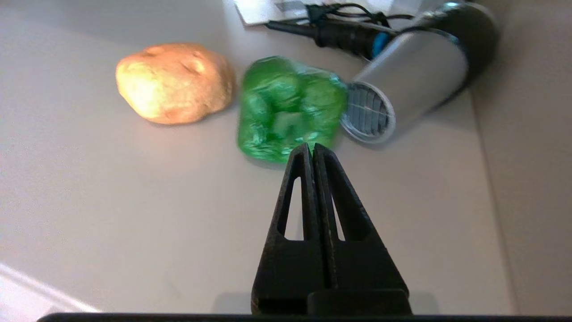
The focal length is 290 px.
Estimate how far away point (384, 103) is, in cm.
21.2
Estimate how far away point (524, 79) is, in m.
0.226
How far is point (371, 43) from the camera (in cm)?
32.8
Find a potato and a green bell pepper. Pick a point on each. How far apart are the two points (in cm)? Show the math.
Potato: pixel (175, 82), depth ≈ 21.6 cm
Green bell pepper: pixel (290, 114), depth ≈ 18.5 cm
Difference in the image plane ≈ 9.1 cm
Depth difference = 21.6 - 18.5 = 3.1 cm
Total distance = sqrt(difference in the image plane^2 + depth difference^2) = sqrt(9.1^2 + 3.1^2) = 9.6 cm
